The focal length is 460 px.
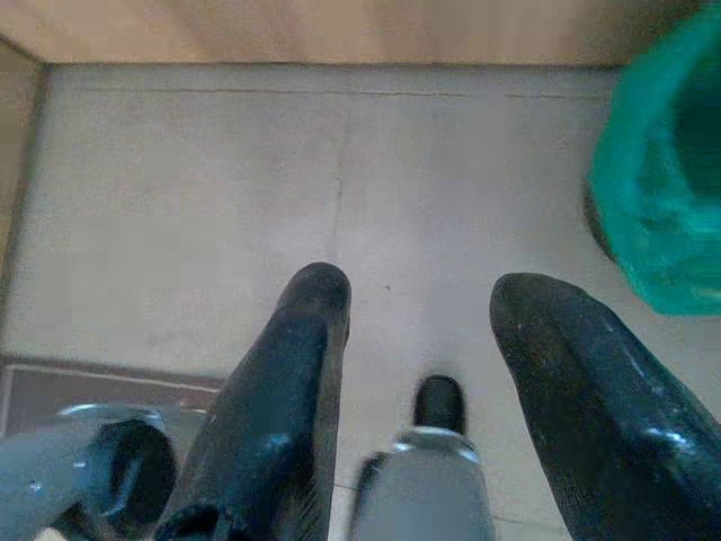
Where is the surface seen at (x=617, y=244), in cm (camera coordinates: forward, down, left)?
(42.8, -1.8, -24.4)

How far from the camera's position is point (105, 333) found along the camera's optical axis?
2.314 feet

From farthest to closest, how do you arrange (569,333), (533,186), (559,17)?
(533,186) → (559,17) → (569,333)

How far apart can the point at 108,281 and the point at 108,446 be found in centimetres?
48.7

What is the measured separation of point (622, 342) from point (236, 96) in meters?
0.739

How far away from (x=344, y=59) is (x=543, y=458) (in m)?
0.653

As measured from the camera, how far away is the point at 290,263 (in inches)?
26.24

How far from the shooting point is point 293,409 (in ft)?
0.185

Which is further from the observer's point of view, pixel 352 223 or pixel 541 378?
pixel 352 223

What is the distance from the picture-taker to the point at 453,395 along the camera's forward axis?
0.588 meters

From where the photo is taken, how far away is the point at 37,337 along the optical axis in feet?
2.382

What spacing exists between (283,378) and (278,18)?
1.982 feet

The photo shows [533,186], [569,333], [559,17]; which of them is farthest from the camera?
[533,186]

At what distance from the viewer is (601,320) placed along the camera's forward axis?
0.069m

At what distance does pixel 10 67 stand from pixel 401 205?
0.647 meters

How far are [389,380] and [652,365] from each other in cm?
57.6

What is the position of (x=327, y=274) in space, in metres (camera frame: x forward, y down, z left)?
(0.094, 0.002, 0.007)

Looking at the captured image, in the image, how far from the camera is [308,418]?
5.7cm

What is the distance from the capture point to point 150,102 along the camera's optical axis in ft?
2.417

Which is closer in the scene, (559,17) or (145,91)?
(559,17)

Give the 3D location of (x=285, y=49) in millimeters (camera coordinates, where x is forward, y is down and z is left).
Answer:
(635, -300, 106)

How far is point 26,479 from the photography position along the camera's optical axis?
0.259 metres
